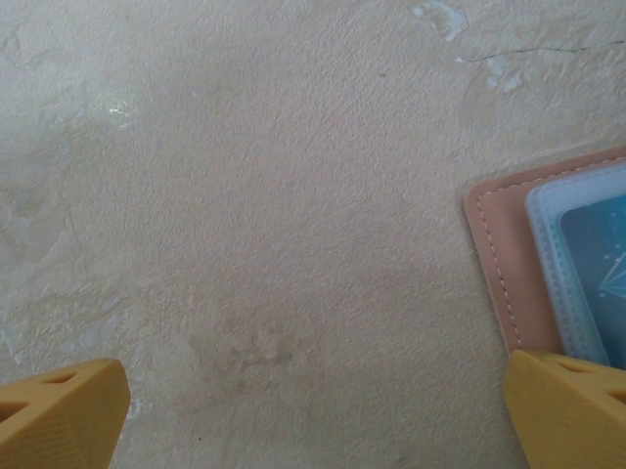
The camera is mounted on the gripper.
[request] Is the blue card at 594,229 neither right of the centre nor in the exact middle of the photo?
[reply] No.
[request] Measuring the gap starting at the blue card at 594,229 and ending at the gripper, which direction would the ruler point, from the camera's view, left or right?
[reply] Left.
